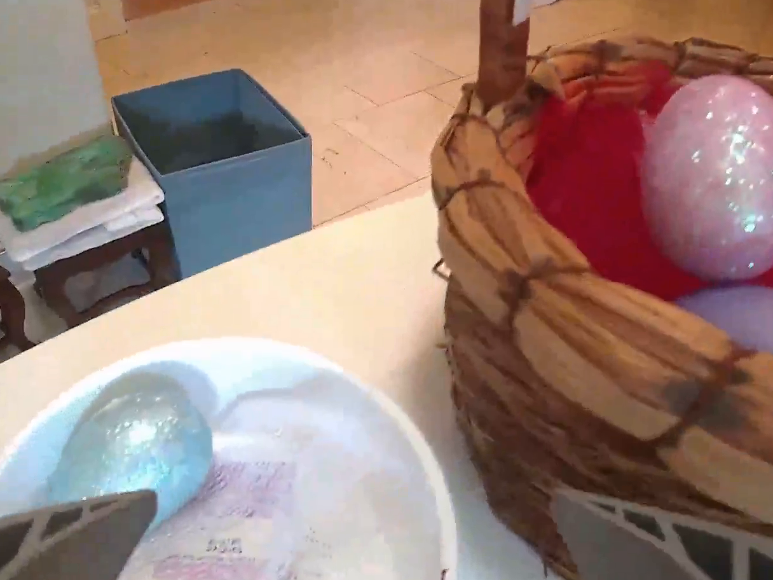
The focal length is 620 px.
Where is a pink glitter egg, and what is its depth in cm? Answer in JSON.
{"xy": [725, 177], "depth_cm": 13.6}
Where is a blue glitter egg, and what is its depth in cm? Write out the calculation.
Position in the image: (128, 455)
Opposite edges: (79, 418), (204, 481)
Span in the image = sqrt((204 - 79)^2 + (481 - 418)^2) = 140 px
Real span: about 4.4 cm
Depth = focal length * real span / span in the image = 620 * 4.4 / 140 = 19.5 cm
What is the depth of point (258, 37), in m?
2.425
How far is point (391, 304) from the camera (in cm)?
30.0
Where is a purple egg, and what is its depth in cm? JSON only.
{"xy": [772, 329], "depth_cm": 13.0}
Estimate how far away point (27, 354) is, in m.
0.271
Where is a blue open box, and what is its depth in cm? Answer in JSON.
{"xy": [227, 172], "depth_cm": 119.4}
